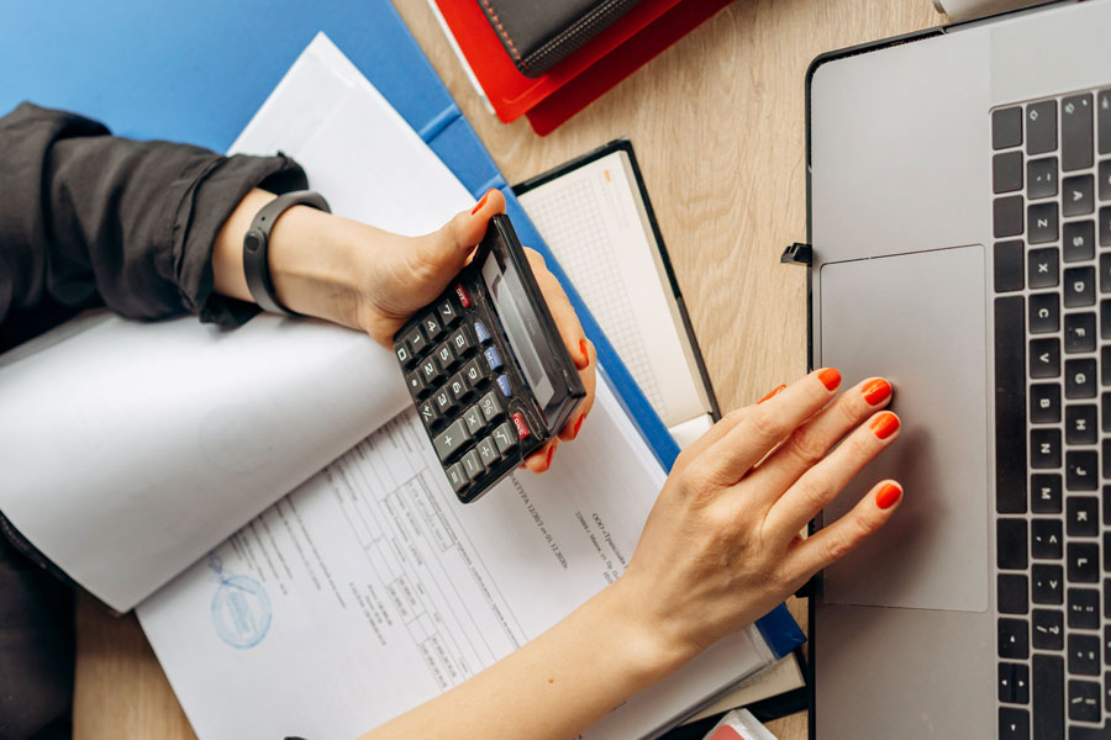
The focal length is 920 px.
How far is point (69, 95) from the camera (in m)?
0.556
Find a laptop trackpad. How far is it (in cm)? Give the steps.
Pixel: (935, 416)
Opposite edges: (910, 255), (925, 608)
Size in the image = sqrt((925 - 910)**2 + (608 - 255)**2) = 353 px
Physical size ~ 15.0 cm
Depth = focal length * physical size / size in the image = 920 * 15.0 / 353 = 39.1 cm
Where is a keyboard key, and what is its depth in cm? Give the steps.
Pixel: (1075, 132)
Opposite edges: (1074, 169), (1077, 95)
Size in the image = sqrt((1077 - 1074)**2 + (169 - 95)**2) = 74 px
Physical size ~ 2.9 cm
Depth = focal length * physical size / size in the image = 920 * 2.9 / 74 = 36.1 cm
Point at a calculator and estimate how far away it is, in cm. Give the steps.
Pixel: (488, 368)
Opposite edges: (475, 498), (498, 215)
Size in the image = sqrt((498 - 475)**2 + (498 - 215)**2) = 284 px
Physical size ~ 13.0 cm
Depth = focal length * physical size / size in the image = 920 * 13.0 / 284 = 42.1 cm
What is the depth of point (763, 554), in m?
0.393
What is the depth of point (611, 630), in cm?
42.3
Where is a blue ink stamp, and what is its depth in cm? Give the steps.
Pixel: (241, 612)
Opposite edges: (236, 576), (246, 648)
Size in the image = sqrt((246 - 236)**2 + (648 - 576)**2) = 73 px
Physical size ~ 3.9 cm
Depth = focal length * physical size / size in the image = 920 * 3.9 / 73 = 49.2 cm
